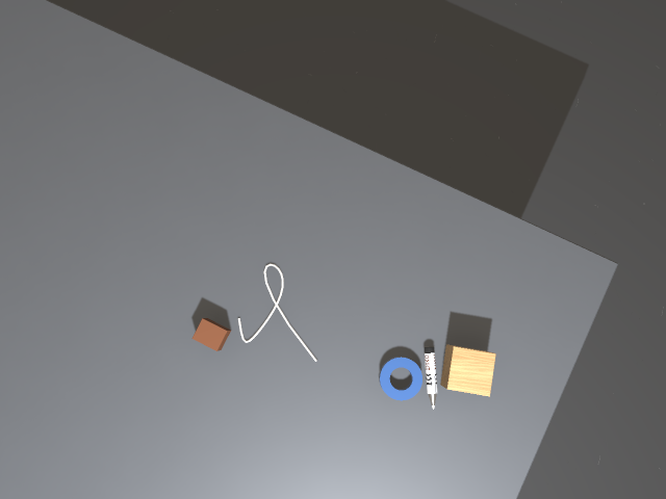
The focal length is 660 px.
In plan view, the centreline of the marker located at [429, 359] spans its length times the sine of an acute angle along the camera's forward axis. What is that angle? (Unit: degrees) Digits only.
87
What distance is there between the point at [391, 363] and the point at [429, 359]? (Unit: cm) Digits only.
5.4
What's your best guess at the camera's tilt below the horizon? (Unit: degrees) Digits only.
84
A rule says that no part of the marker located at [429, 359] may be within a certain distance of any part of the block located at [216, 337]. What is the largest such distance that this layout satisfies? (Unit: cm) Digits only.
27.8
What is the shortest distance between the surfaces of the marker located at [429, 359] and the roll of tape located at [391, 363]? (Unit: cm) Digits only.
0.6
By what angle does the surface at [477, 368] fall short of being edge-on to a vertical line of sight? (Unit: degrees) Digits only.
90
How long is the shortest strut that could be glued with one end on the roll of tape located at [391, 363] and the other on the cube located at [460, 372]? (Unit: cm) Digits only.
2.8
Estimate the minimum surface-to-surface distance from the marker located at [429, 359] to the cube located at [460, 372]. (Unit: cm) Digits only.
0.6
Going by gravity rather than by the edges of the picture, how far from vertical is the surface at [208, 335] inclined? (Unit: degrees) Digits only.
90
